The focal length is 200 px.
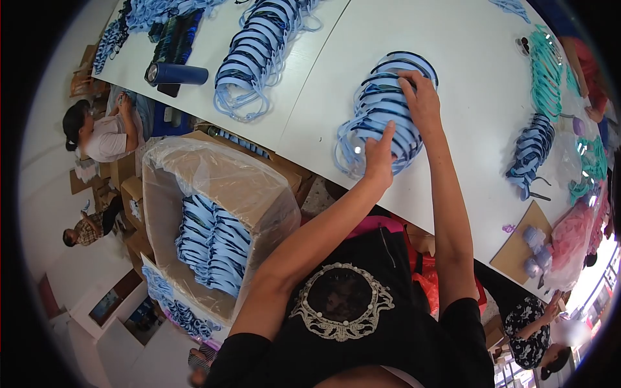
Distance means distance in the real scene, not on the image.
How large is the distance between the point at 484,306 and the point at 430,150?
5.460 feet

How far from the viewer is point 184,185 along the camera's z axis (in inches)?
13.15

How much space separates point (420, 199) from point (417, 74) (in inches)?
13.99

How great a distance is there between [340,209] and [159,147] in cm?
42.5

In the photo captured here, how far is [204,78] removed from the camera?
508 mm

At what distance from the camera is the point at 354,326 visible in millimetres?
230

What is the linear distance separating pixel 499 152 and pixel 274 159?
0.762 meters

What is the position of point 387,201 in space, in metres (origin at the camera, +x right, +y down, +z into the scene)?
(0.193, 0.015, 0.580)

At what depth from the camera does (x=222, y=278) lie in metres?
0.613

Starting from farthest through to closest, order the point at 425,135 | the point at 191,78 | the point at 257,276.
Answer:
the point at 191,78 > the point at 425,135 > the point at 257,276

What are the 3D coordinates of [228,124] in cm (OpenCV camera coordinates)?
(-30.7, -23.4, 56.8)

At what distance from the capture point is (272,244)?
38.4 cm

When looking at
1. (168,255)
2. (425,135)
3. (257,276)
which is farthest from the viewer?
(168,255)

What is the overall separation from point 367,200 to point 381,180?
4.7cm

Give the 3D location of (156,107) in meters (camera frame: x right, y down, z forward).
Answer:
(-1.243, -0.659, 0.977)

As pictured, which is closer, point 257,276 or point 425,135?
point 257,276

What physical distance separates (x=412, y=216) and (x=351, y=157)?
25.8 cm

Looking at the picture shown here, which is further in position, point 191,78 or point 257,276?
point 191,78

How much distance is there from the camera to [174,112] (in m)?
1.388

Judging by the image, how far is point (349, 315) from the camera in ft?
0.847

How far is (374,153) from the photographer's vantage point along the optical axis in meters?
0.369

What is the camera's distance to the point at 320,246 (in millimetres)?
320

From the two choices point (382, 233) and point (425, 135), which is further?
point (382, 233)
